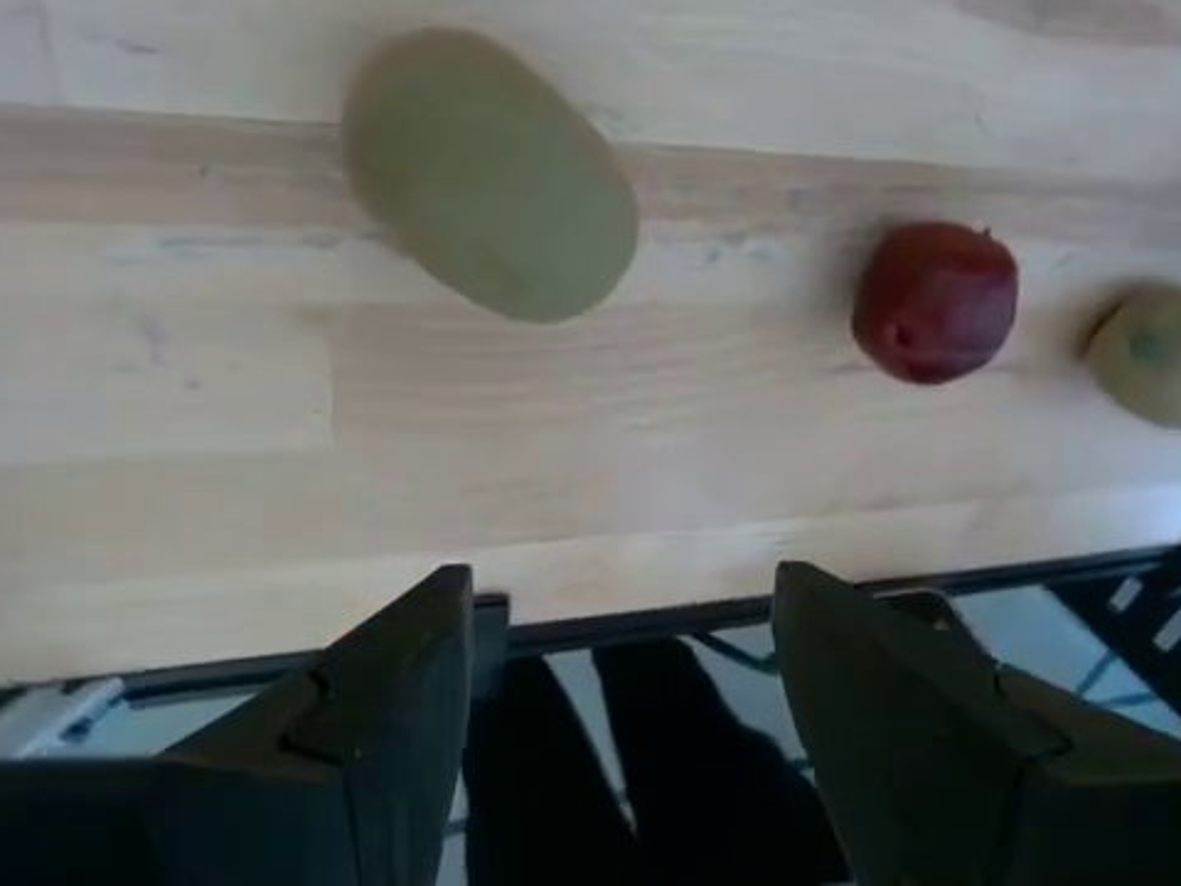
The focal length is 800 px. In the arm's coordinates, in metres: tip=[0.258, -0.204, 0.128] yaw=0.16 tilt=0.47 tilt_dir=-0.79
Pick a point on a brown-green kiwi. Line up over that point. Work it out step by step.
Brown-green kiwi: pixel (485, 175)
Going straight down, the gripper lands at: (476, 283)
Gap right in the image ≈ 0.003 m
Gap up in the image ≈ 0.024 m
Image right, in the arm's axes = (cos(yaw), sin(yaw)) = (cos(0.16), sin(0.16)) = (0.987, 0.159)
Image up, in the arm's axes = (-sin(yaw), cos(yaw)) = (-0.159, 0.987)
Move = gap right × image right + gap up × image up = 0.003 × (0.987, 0.159) + 0.024 × (-0.159, 0.987) = (-0.001, 0.024) m
Target = tip + move = (0.258, -0.204) + (-0.001, 0.024) = (0.257, -0.180) m
Length of the move = √((-0.001)² + 0.024²) = 0.024 m
Lined up before the move (within 0.02 m)? 0.024 ≥ 0.02, so no
